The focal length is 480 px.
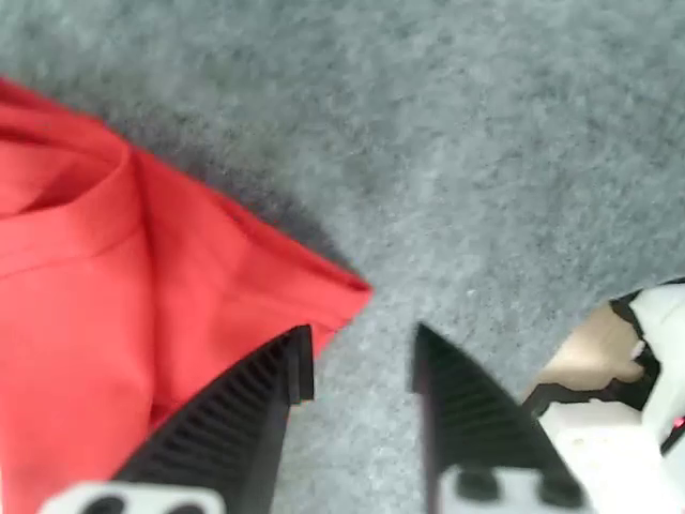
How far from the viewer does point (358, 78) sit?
5.87 inches

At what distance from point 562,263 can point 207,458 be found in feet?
0.44

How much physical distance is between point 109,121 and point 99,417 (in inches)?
4.00

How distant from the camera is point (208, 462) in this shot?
3.33 inches

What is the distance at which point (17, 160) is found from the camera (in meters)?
0.14

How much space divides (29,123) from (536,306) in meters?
0.17

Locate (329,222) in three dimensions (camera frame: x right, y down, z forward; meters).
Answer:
(-0.004, -0.012, 0.164)

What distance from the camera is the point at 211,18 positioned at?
144mm

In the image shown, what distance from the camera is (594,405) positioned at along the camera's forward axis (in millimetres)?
184

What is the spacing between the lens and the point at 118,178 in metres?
0.15

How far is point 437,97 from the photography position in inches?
5.94

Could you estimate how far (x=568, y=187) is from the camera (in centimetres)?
16.0

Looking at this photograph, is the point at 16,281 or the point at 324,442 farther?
the point at 324,442

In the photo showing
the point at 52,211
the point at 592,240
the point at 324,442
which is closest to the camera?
the point at 52,211

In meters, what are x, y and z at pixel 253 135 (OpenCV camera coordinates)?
(-0.028, -0.039, 0.155)

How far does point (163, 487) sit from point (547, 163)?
141mm

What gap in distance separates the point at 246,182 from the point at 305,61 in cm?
4.2

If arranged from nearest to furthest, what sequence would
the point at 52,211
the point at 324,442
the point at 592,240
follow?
the point at 52,211, the point at 592,240, the point at 324,442

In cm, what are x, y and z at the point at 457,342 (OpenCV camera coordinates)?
(4.4, 3.1, 18.0)

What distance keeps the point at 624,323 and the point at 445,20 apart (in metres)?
0.13

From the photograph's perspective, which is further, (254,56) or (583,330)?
(583,330)

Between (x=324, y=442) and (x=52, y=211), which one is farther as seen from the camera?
(x=324, y=442)

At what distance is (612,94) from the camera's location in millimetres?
150
